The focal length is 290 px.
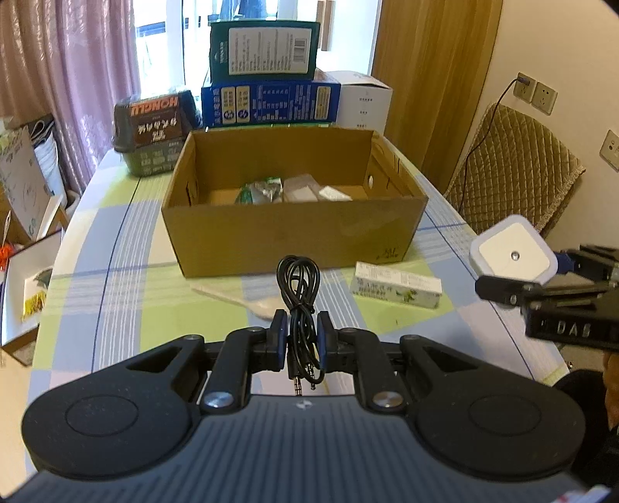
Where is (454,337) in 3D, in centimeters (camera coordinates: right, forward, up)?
(21.0, 35.3, -12.7)

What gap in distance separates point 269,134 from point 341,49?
2.046 ft

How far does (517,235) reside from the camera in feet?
0.61

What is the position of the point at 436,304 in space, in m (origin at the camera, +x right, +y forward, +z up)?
(0.195, 0.393, -0.087)

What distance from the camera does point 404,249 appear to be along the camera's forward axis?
0.42 meters

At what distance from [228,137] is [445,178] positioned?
3.227ft

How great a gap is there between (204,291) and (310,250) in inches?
6.18

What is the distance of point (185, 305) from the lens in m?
0.36

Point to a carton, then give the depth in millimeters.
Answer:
[397, 288], 369 millimeters

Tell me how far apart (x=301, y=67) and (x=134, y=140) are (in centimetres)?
35.5

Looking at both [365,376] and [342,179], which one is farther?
[342,179]

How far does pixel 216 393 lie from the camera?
2.43 inches

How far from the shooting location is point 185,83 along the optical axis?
1.41 m

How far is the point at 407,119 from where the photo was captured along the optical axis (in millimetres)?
854

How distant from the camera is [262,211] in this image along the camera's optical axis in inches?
12.56

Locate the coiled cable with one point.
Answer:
[299,288]

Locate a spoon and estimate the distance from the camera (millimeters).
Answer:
(247, 302), 372 millimeters

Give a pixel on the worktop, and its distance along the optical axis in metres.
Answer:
[116,278], 0.373 metres

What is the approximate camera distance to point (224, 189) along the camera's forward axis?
53.2cm

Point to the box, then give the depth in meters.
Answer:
[293,228], 0.348 meters

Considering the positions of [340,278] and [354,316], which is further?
[340,278]

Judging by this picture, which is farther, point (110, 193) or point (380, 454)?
point (110, 193)
